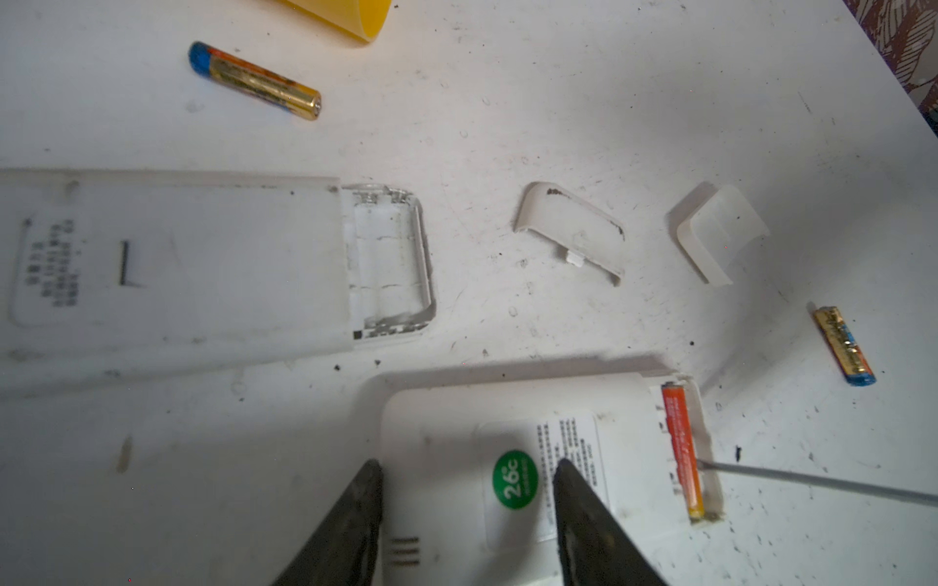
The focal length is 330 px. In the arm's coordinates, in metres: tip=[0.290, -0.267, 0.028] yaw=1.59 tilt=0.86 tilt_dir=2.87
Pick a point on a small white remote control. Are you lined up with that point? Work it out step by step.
Small white remote control: at (446, 421)
Where the gripper would land if lowered vertically: (462, 475)
Error right in the picture ≈ -0.005 m
Error up in the picture ≈ 0.014 m
Picture right, in the arm's axes = (cos(yaw), sin(yaw)) = (cos(1.59), sin(1.59)) = (-0.019, 1.000)
Picture up, in the arm's axes = (-sin(yaw), cos(yaw)) = (-1.000, -0.019)
Move = error right × picture right + error up × picture up = -0.005 × (-0.019, 1.000) + 0.014 × (-1.000, -0.019) = (-0.014, -0.005) m
Target = tip + move = (0.290, -0.267) + (-0.014, -0.005) = (0.276, -0.272) m
Length of the move = √((-0.014)² + (-0.005)²) = 0.015 m
Lined up (within 0.02 m)? 0.015 < 0.02, so yes
